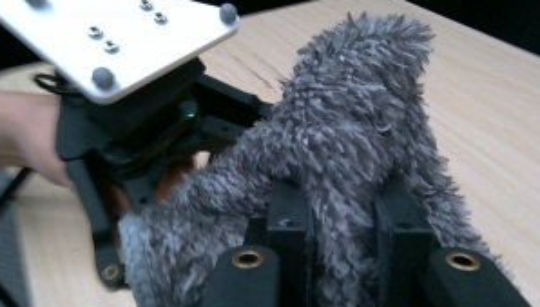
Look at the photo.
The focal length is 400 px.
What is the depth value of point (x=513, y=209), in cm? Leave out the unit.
29.7
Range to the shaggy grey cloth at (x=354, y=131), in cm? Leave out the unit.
8.5
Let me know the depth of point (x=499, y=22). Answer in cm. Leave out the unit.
130.3
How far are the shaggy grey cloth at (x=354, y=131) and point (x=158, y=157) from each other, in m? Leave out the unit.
0.123
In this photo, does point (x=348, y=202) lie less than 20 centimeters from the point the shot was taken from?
yes
